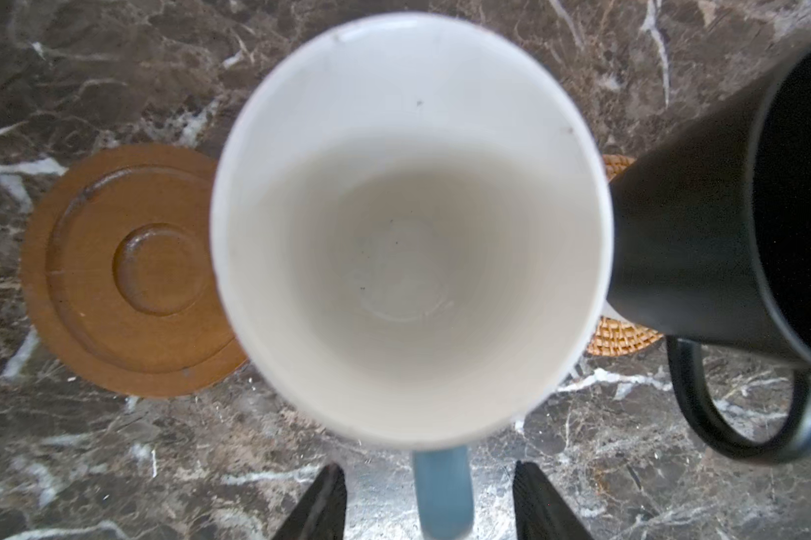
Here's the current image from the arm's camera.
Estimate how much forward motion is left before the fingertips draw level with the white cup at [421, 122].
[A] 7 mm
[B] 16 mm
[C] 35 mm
C

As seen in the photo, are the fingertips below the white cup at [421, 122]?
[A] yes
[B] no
A

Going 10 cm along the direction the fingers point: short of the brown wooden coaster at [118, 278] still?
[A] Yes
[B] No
B

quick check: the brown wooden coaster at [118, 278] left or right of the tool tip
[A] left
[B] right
A

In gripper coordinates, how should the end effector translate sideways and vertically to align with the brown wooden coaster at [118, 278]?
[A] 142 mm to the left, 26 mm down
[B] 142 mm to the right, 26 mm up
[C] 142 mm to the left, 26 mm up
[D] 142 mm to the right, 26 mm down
C

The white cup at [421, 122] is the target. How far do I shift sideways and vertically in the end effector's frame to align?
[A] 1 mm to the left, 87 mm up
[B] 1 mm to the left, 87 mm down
A

